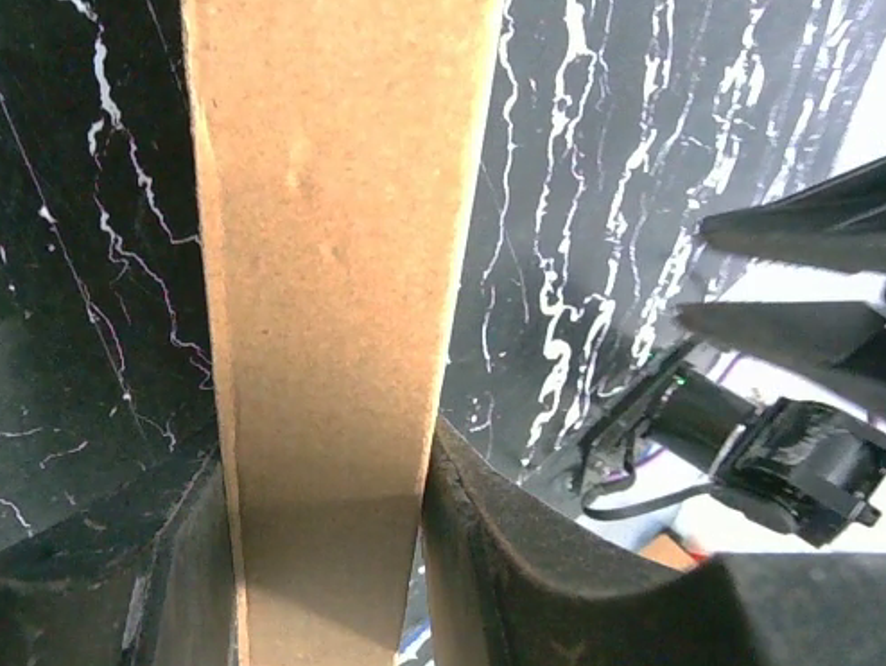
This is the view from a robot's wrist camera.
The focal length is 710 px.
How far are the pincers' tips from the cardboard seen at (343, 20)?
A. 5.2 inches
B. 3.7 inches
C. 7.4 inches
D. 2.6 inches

B.

